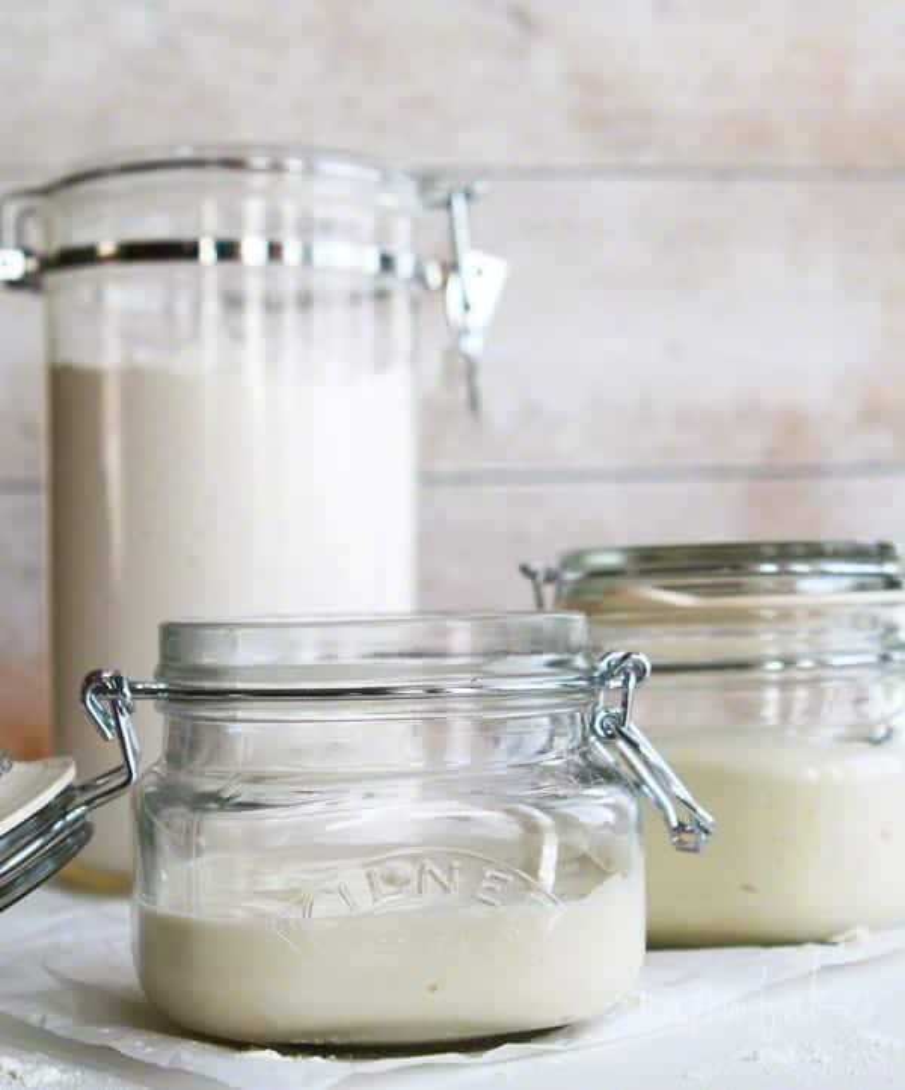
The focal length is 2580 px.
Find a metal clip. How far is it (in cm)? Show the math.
Pixel: (469, 289)
Opposite edges: (463, 189), (475, 412)
Apparent size = √((475 − 463)² + (412 − 189)²) = 223 px
True size ≈ 6.2 cm
Depth = focal length × true size ÷ apparent size = 2580 × 6.2 ÷ 223 = 71.7 cm
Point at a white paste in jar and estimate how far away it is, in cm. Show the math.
Pixel: (219, 517)
Opposite edges: (56, 662), (404, 363)
Apparent size = √((404 − 56)² + (662 − 363)²) = 459 px
True size ≈ 12.0 cm
Depth = focal length × true size ÷ apparent size = 2580 × 12.0 ÷ 459 = 67.5 cm
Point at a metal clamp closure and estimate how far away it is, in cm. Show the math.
Pixel: (644, 754)
Opposite edges: (601, 658), (694, 850)
Apparent size = √((694 − 601)² + (850 − 658)²) = 213 px
True size ≈ 4.5 cm
Depth = focal length × true size ÷ apparent size = 2580 × 4.5 ÷ 213 = 54.5 cm
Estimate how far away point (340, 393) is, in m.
0.68
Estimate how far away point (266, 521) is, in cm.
67.2
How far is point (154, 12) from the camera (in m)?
0.84
